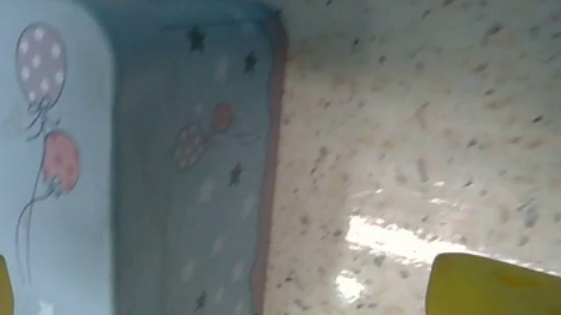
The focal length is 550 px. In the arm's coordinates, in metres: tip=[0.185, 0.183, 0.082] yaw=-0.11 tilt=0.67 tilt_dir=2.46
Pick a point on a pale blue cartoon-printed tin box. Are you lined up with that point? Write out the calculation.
Pale blue cartoon-printed tin box: at (83, 134)
Where the gripper would land, going straight down: (362, 174)
Error right in the image ≈ -0.030 m
Error up in the image ≈ 0.023 m
Image right, in the arm's axes = (cos(yaw), sin(yaw)) = (cos(-0.11), sin(-0.11)) = (0.994, -0.110)
Image up, in the arm's axes = (-sin(yaw), cos(yaw)) = (0.110, 0.994)
Move = error right × image right + error up × image up = -0.030 × (0.994, -0.110) + 0.023 × (0.110, 0.994) = (-0.027, 0.026) m
Goal = tip + move = (0.185, 0.183) + (-0.027, 0.026) = (0.158, 0.209) m
Length of the move = √((-0.027)² + 0.026²) = 0.037 m
Lined up (within 0.02 m)? 0.037 ≥ 0.02, so no
